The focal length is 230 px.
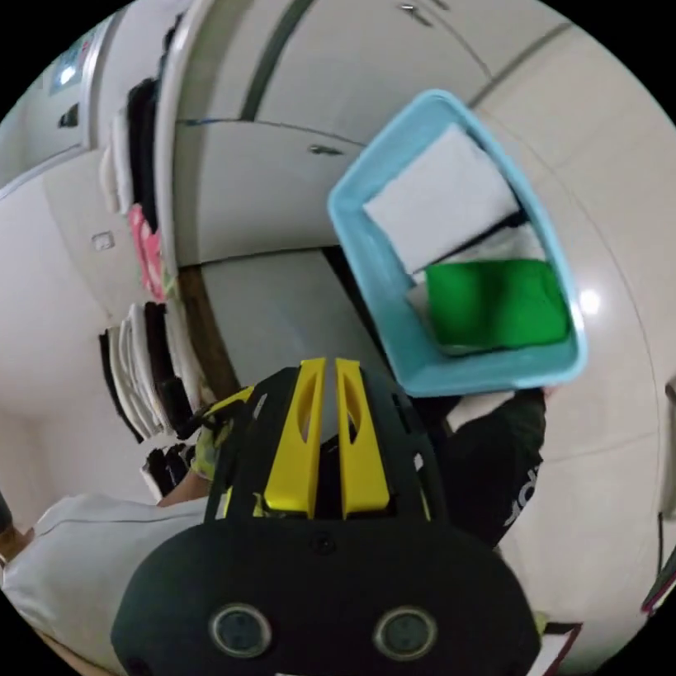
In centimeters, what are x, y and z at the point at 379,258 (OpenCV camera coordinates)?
(10.2, -19.8, 55.7)

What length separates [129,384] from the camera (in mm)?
385

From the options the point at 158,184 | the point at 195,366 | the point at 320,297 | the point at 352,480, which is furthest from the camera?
the point at 320,297

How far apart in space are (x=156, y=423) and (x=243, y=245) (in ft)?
1.65

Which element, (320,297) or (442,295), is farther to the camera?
(320,297)

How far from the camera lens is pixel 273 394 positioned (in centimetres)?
9.0

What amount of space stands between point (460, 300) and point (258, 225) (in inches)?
20.11

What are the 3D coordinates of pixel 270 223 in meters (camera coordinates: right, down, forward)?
(-0.174, -0.303, 0.556)

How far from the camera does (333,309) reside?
721 millimetres

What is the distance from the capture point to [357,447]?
2.74 inches

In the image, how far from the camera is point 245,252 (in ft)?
1.99

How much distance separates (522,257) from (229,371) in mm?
626

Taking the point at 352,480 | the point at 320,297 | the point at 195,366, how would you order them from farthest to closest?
the point at 320,297 > the point at 195,366 > the point at 352,480

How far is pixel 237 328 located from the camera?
55.0cm

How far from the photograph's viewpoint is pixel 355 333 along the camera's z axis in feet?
2.40

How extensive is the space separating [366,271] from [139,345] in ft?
1.84

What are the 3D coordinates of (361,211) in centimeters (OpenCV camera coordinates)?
(6.0, -32.4, 55.0)

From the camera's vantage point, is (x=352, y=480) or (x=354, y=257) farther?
(x=354, y=257)

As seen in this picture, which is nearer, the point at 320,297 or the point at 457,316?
the point at 457,316

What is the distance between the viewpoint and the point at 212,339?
489 mm

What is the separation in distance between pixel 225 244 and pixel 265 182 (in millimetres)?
195

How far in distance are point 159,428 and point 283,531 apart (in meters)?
0.57

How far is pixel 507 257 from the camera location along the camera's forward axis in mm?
337
